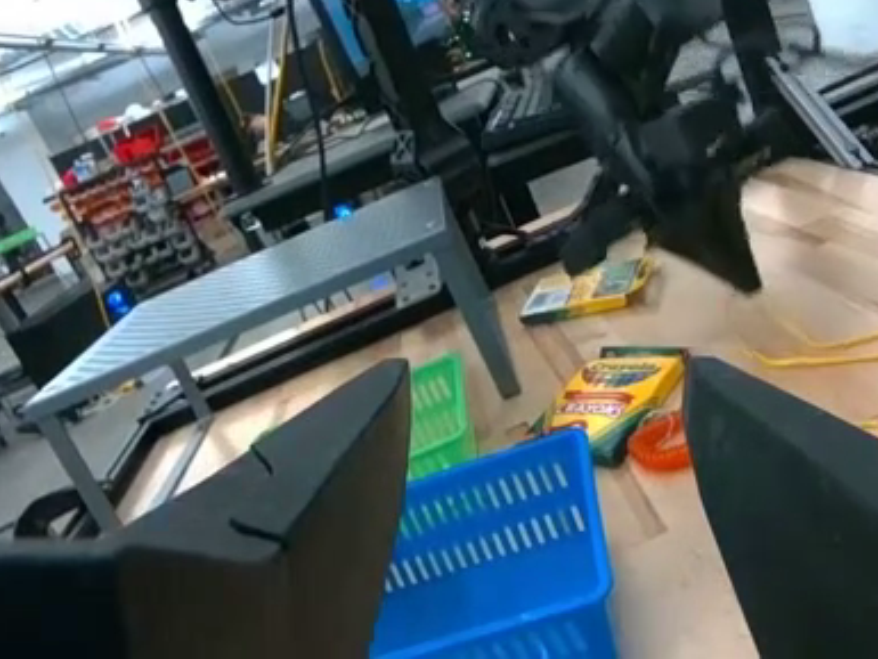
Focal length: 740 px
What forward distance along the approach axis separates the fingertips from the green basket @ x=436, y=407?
340 mm
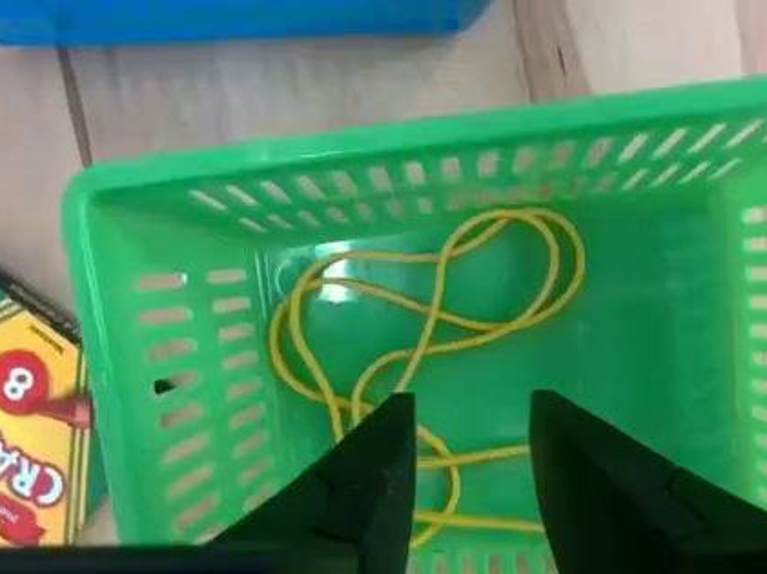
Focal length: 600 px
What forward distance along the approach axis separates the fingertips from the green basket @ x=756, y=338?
41 mm
